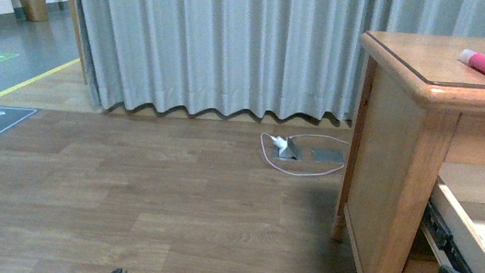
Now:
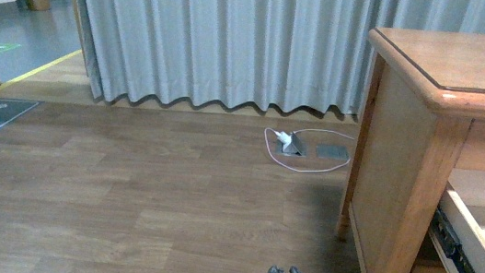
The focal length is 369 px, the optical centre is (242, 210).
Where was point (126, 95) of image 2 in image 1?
[123, 103]
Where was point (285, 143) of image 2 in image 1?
[281, 148]
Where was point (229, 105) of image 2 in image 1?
[225, 113]
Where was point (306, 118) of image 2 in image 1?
[301, 124]
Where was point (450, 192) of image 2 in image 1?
[441, 186]
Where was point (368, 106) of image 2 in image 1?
[361, 109]
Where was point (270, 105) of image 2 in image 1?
[266, 112]
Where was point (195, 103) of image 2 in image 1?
[191, 112]
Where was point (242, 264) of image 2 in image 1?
[239, 265]
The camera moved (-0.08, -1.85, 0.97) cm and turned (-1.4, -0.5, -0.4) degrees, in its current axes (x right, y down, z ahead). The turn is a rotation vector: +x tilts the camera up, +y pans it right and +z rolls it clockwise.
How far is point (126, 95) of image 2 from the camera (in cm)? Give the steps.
In image 1: (123, 103)
Lens distortion: small
Without the rotation = (123, 103) rotated by (1.4, 0.5, 0.4) degrees = (126, 93)
Parallax in y = 93 - 95 = -2 px, too small to triangulate
Depth: about 184.0 cm
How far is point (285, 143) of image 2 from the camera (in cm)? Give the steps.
In image 1: (281, 148)
Lens distortion: small
Without the rotation = (281, 148) rotated by (1.4, 0.5, 0.4) degrees = (285, 139)
Parallax in y = 139 - 143 = -4 px, too small to triangulate
Depth: about 150.6 cm
